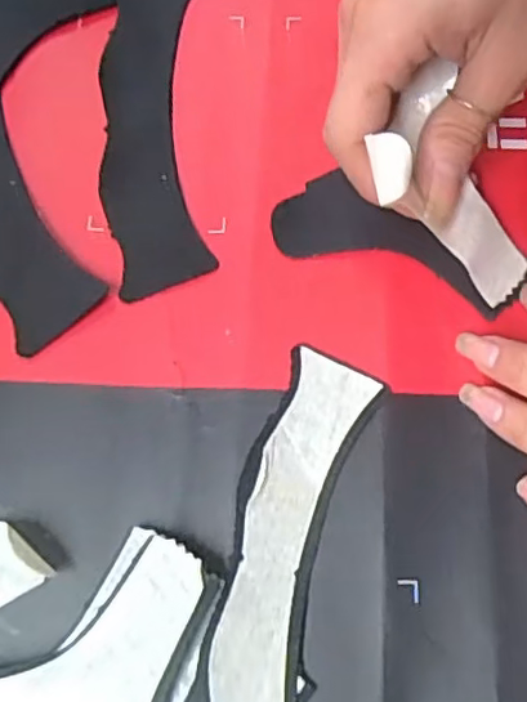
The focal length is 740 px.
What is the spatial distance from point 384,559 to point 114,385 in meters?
0.109

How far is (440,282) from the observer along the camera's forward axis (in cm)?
26.6

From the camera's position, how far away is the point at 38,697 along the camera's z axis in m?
0.237

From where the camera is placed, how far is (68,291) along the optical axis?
27.8 cm

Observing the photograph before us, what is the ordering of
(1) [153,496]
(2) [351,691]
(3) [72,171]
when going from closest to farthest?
(2) [351,691]
(1) [153,496]
(3) [72,171]

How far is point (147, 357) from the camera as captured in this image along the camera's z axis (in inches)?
10.70

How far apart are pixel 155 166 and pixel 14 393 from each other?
0.098 m

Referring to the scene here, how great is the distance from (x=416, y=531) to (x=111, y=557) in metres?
0.099

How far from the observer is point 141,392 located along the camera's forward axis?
0.269m

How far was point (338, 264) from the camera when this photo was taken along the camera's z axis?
0.271m

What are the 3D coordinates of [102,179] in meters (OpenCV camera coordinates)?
(-0.062, -0.068, 0.290)

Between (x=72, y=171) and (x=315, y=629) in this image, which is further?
(x=72, y=171)

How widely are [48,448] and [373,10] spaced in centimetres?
18.1

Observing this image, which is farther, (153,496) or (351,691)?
(153,496)

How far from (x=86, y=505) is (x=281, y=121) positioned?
159 millimetres

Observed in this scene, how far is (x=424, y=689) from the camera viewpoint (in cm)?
23.6

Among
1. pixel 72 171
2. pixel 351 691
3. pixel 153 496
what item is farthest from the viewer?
pixel 72 171

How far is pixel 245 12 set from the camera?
0.306 metres

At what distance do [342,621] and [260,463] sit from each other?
5.4cm

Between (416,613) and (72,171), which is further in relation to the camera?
(72,171)

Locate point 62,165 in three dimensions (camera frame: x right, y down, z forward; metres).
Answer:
(-0.078, -0.073, 0.290)

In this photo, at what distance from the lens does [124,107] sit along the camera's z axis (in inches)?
11.74

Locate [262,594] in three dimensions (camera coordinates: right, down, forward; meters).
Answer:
(0.001, 0.073, 0.243)
